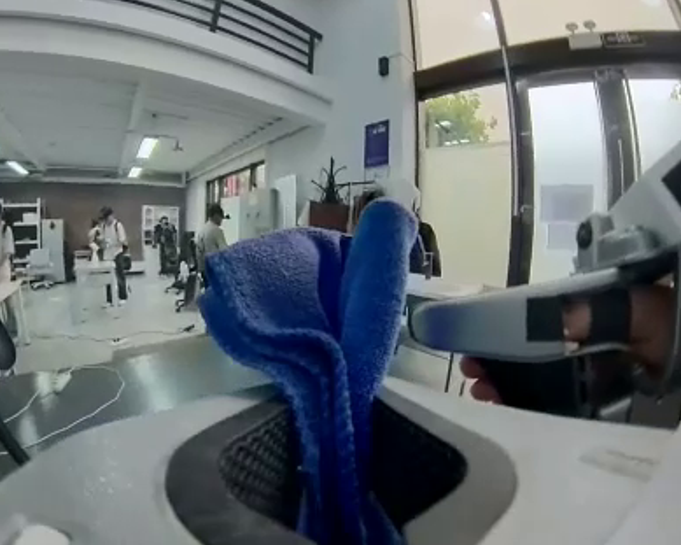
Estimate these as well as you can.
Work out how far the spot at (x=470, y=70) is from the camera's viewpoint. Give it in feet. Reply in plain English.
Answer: I'd say 6.4 ft.
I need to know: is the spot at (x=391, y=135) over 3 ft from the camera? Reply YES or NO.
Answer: YES
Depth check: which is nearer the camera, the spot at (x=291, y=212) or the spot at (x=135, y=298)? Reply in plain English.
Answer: The spot at (x=291, y=212), by the look of it.
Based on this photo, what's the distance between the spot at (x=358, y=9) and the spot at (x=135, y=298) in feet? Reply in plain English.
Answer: Just about 20.5 ft.
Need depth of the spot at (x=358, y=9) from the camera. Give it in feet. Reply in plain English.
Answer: Maybe 7.7 ft.
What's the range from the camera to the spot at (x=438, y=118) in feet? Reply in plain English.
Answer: Depth: 7.8 ft.
